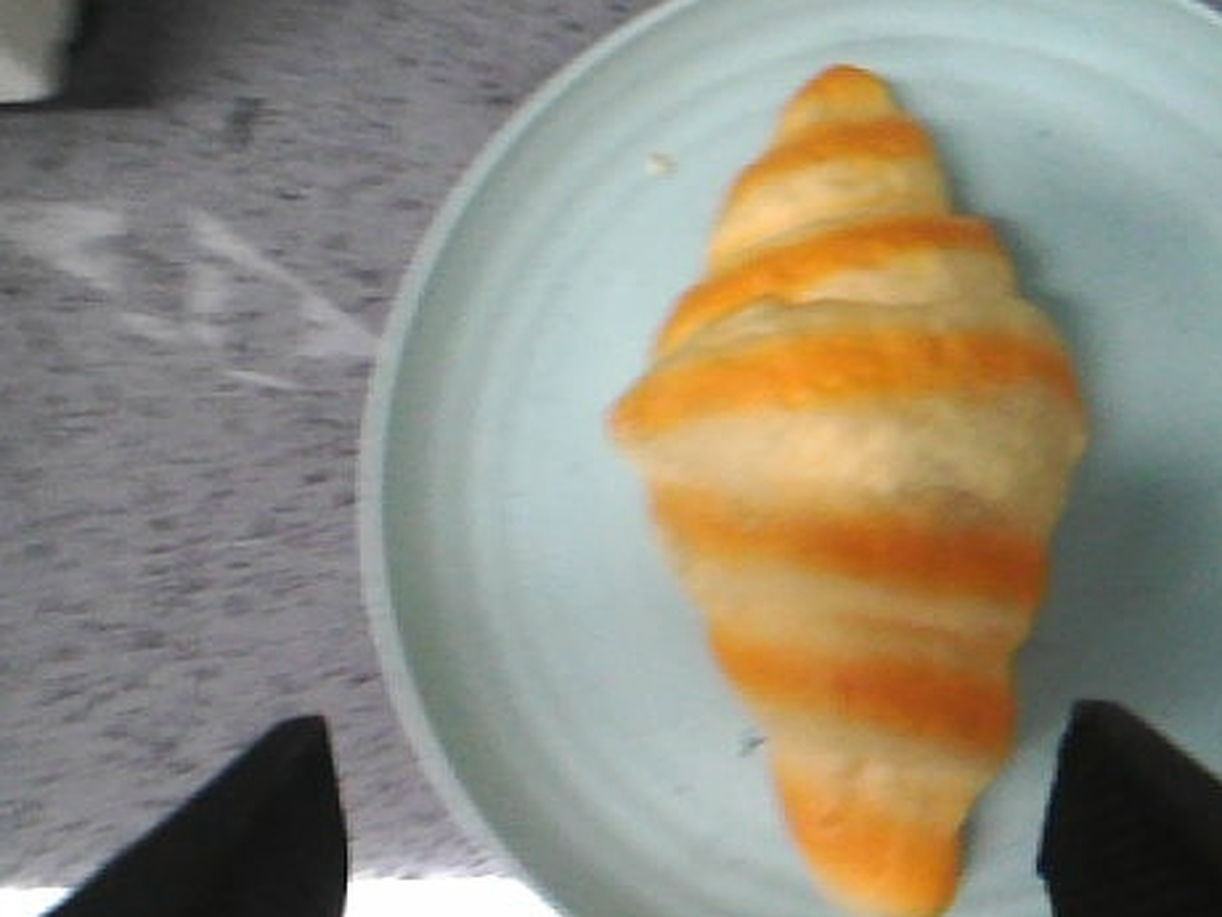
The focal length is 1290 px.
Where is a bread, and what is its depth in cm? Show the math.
Pixel: (849, 428)
Endpoints: (685, 582), (1079, 406)
Size in pixels = sqrt((1079 - 685)^2 + (582 - 406)^2) = 432 px
Real size ≈ 7.8 cm
Distance from the camera = focal length * real size / size in pixels = 1290 * 7.8 / 432 = 23.3 cm
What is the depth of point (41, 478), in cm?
27.0
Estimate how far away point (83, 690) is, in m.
0.263
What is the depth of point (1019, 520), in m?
0.224
